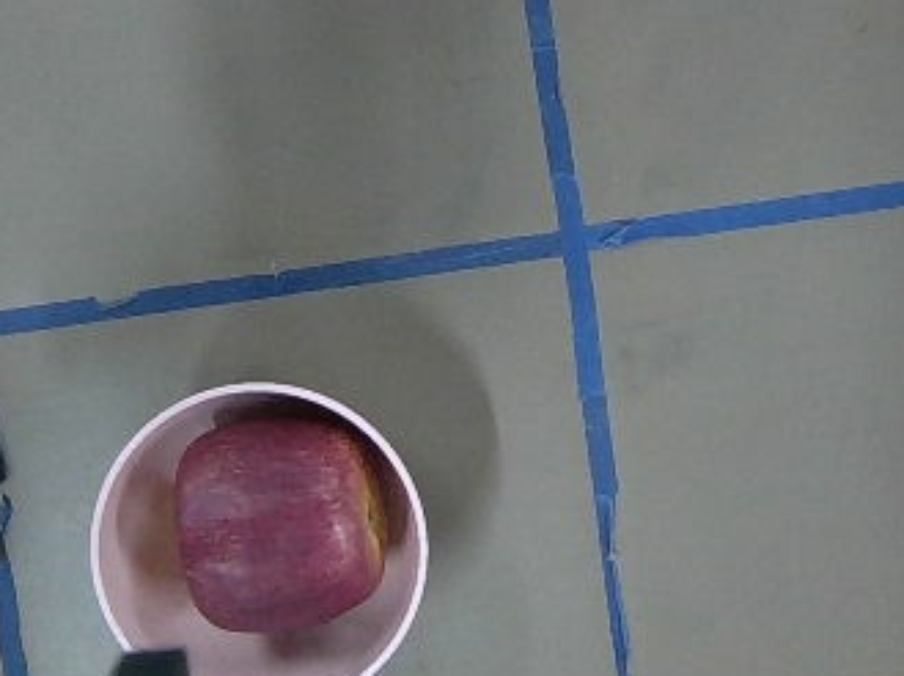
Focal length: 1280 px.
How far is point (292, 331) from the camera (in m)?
0.51
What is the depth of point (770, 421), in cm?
50.3
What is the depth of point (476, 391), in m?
0.51
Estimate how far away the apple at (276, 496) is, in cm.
44.7
